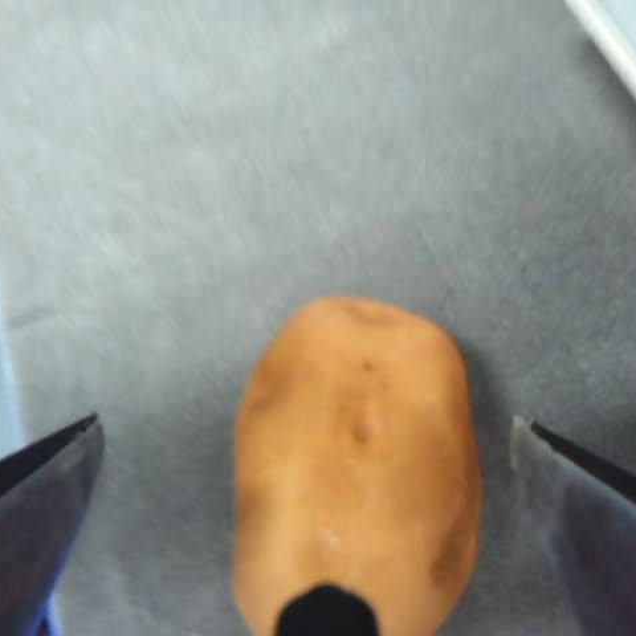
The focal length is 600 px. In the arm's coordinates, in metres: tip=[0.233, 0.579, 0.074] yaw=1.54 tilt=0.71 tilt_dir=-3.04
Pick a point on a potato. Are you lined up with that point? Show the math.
Potato: at (355, 456)
Going straight down, the gripper lands at: (318, 431)
Error right in the image ≈ 0.008 m
Error up in the image ≈ -0.006 m
Image right, in the arm's axes = (cos(yaw), sin(yaw)) = (cos(1.54), sin(1.54)) = (0.031, 1.000)
Image up, in the arm's axes = (-sin(yaw), cos(yaw)) = (-1.000, 0.031)
Move = error right × image right + error up × image up = 0.008 × (0.031, 1.000) + (-0.006) × (-1.000, 0.031) = (0.006, 0.008) m
Target = tip + move = (0.233, 0.579) + (0.006, 0.008) = (0.239, 0.587) m
Distance to move = √(0.006² + 0.008²) = 0.010 m
Lined up (within 0.02 m)? 0.010 < 0.02, so yes
